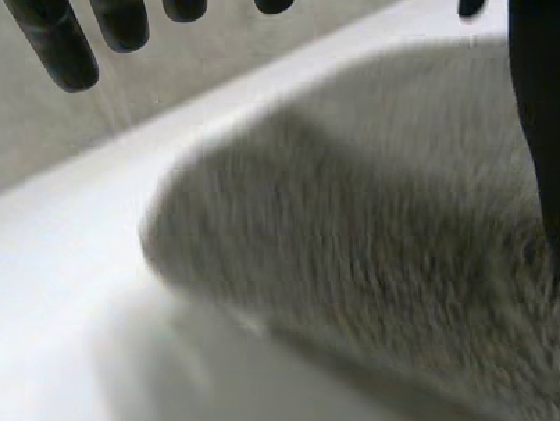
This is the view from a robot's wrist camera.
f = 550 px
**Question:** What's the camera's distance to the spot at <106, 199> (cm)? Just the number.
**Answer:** 52.7

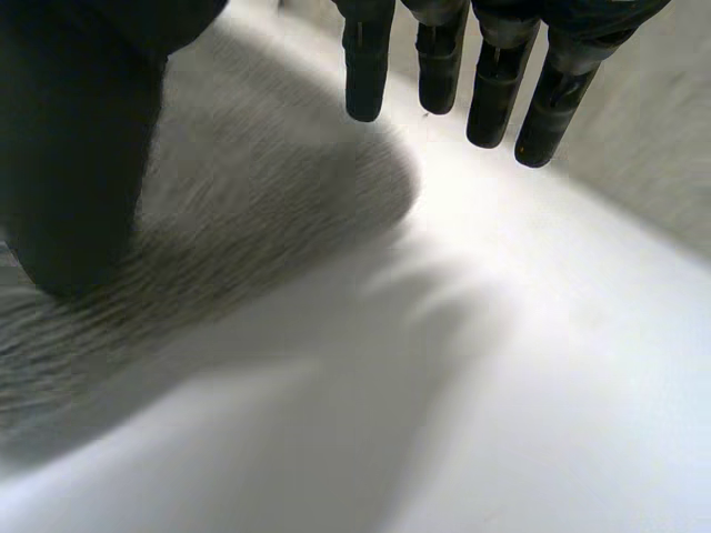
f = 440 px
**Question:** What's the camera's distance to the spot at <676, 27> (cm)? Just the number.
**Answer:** 47.4

